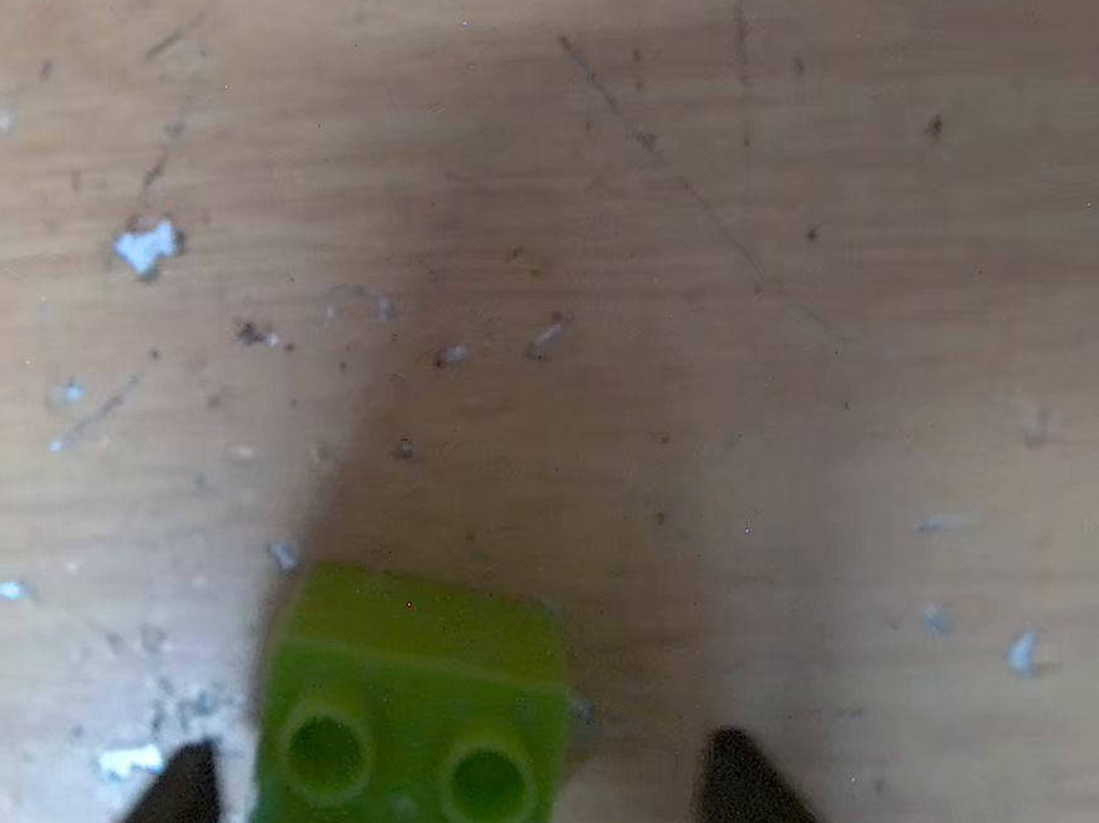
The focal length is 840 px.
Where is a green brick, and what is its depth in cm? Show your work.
Pixel: (420, 704)
Edges: (260, 750), (551, 806)
Apparent size = √((551 - 260)² + (806 - 750)²) = 296 px
Physical size ≈ 2.9 cm
Distance = focal length · physical size / apparent size = 840 · 2.9 / 296 = 8.2 cm
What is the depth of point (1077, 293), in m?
0.099
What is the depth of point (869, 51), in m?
0.098
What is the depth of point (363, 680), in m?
0.083
